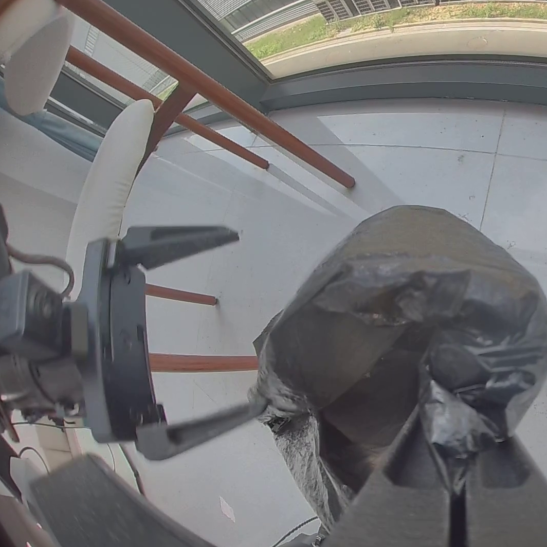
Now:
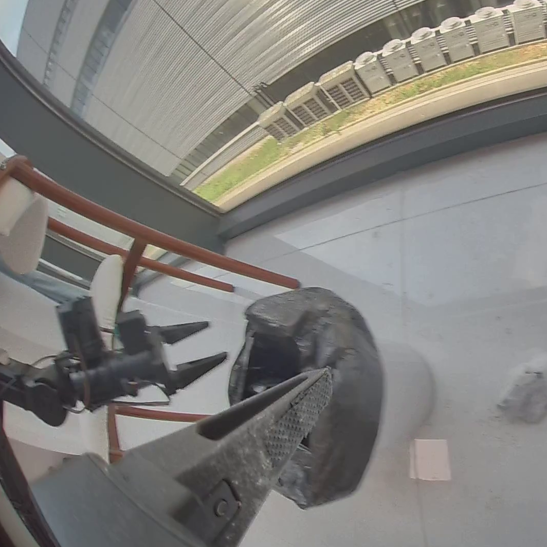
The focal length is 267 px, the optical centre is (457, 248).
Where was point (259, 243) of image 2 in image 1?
[306, 124]
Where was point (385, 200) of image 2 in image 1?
[480, 126]
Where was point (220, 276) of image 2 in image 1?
[256, 147]
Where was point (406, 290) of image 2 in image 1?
[483, 231]
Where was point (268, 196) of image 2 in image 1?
[334, 75]
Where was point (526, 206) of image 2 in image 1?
out of view
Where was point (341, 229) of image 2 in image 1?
[418, 139]
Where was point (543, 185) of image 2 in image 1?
out of view
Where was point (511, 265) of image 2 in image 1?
out of view
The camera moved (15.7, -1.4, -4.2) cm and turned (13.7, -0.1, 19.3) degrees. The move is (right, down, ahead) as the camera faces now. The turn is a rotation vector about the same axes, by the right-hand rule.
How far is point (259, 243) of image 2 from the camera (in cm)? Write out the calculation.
Same point in image 1: (306, 124)
Lens distortion: too large to triangulate
Depth ≈ 74.3 cm
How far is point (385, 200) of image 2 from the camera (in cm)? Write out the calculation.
Same point in image 1: (480, 126)
Lens distortion: too large to triangulate
Depth ≈ 63.3 cm
